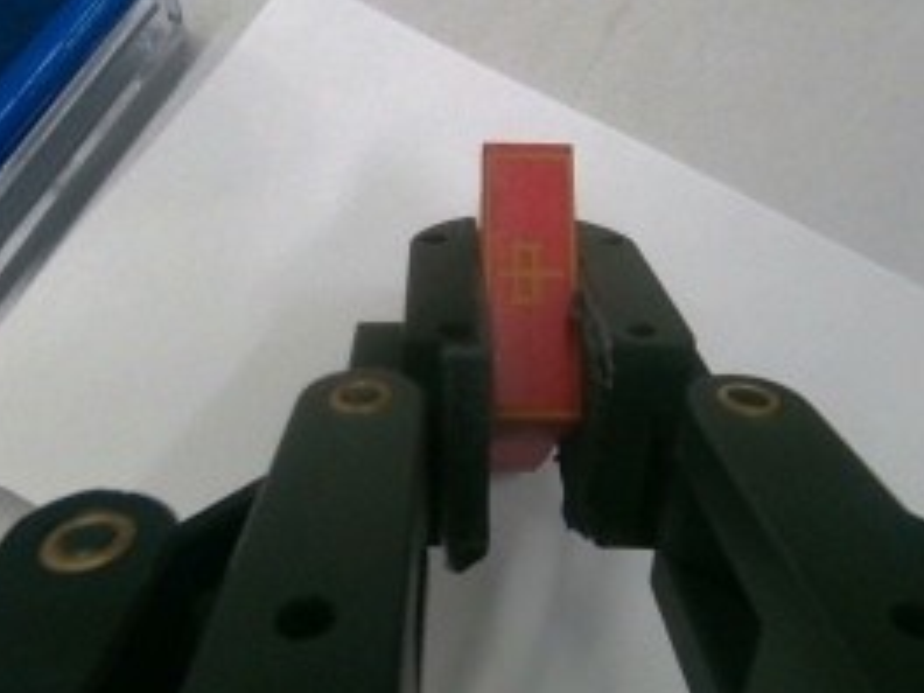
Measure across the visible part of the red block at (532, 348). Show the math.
Actual span ≈ 4.5 cm
Edge pixels: (527, 144), (536, 466)
Span in pixels = √((536 − 527)² + (466 − 144)²) = 322 px
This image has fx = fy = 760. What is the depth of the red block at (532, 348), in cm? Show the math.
Distance = focal length × actual span / span in pixels = 760 × 4.5 / 322 = 10.6 cm
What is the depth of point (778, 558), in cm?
6.0
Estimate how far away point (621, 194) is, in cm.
13.6
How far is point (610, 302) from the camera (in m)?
0.092
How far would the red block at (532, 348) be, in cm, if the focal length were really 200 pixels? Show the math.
Distance = focal length × actual span / span in pixels = 200 × 4.5 / 322 = 2.8 cm
